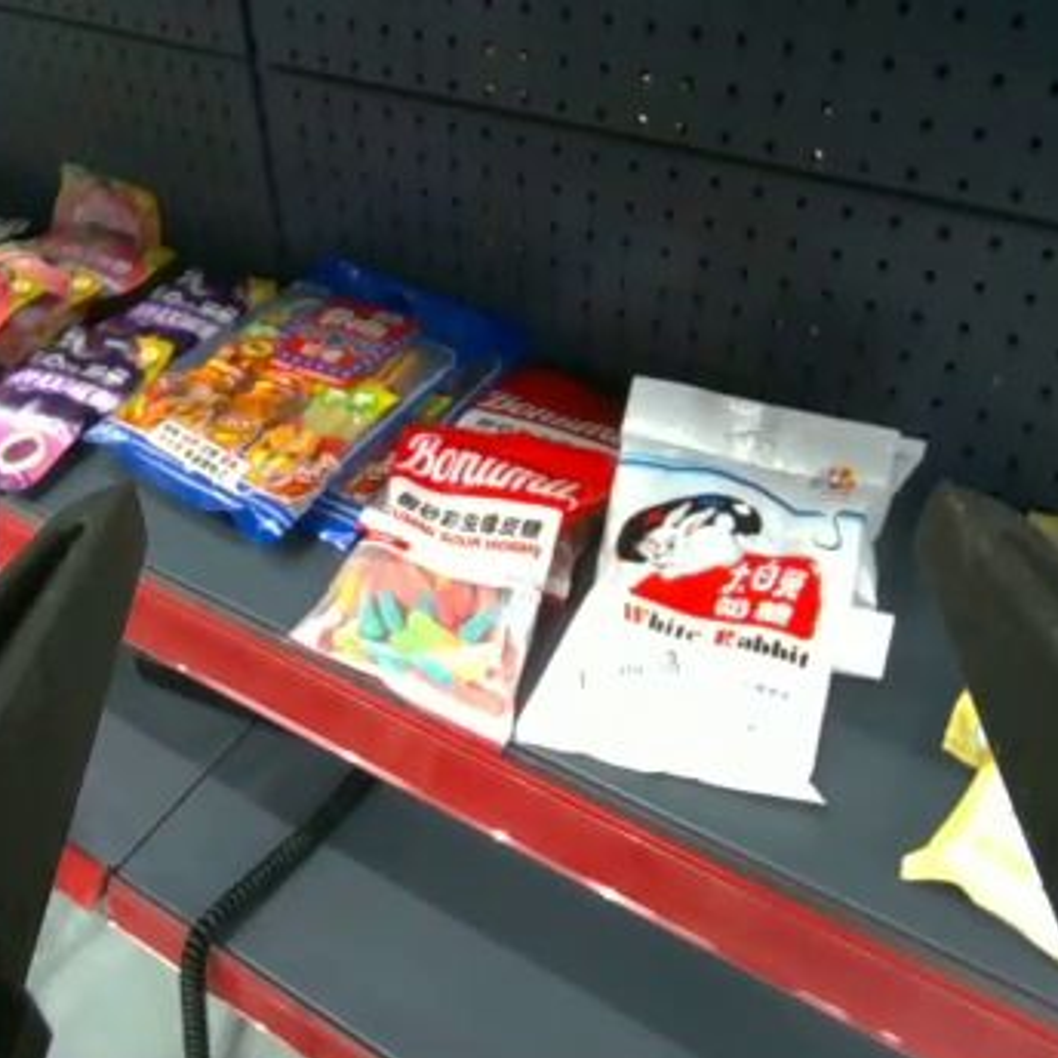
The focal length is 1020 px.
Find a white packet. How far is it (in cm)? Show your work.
Pixel: (721, 616)
Edges: (601, 559), (887, 631)
Apparent span = √((887 - 601)² + (631 - 559)²) = 295 px
Real span ≈ 13.9 cm
Distance from the camera = focal length · real span / apparent span = 1020 · 13.9 / 295 = 48.1 cm
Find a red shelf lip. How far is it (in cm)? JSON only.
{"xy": [816, 958], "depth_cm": 42.8}
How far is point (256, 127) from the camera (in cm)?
70.8
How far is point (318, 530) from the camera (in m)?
0.58
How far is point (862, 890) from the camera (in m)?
0.42
